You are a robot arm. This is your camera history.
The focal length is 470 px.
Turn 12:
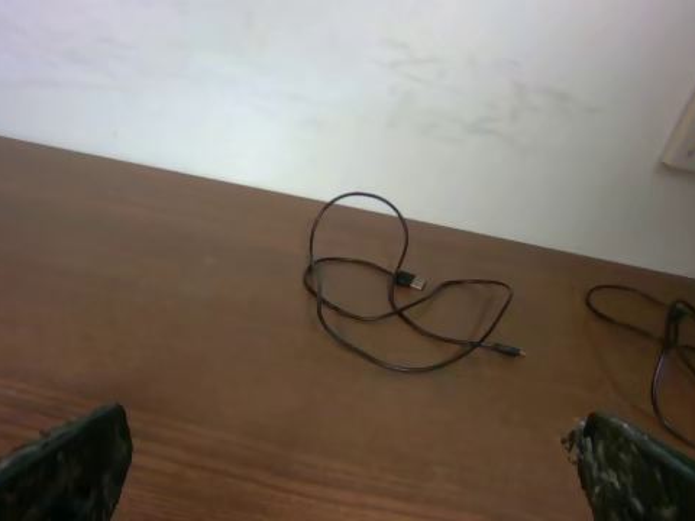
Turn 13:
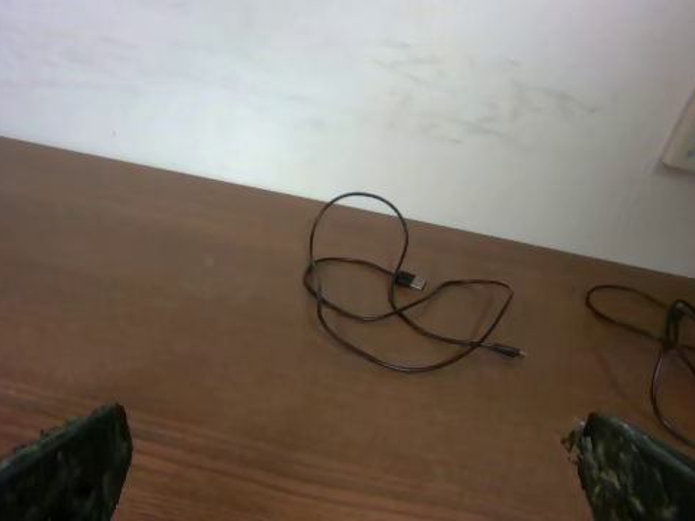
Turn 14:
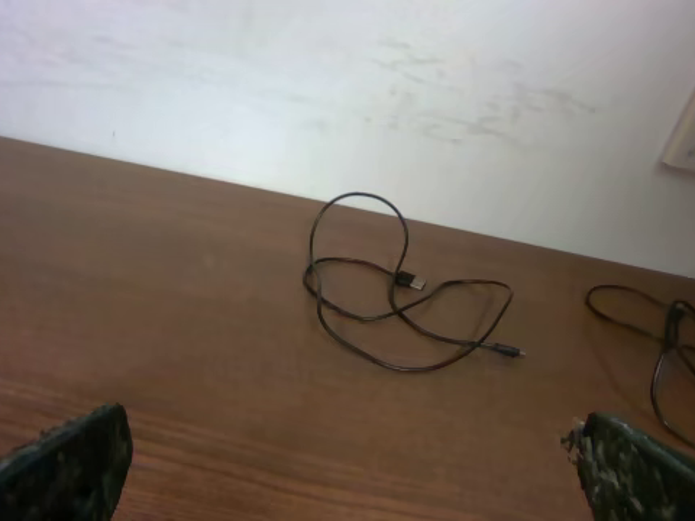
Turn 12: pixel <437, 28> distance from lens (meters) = 0.518
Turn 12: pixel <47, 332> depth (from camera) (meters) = 0.342
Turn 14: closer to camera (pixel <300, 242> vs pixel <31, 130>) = pixel <300, 242>
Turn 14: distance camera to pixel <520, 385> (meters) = 0.376
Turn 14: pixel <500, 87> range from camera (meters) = 0.540
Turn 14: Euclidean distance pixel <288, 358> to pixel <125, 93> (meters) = 0.433
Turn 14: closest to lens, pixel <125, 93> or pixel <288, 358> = pixel <288, 358>
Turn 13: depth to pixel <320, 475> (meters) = 0.278
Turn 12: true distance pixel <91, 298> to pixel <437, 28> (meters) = 0.443
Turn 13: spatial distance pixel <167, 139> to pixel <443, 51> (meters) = 0.362
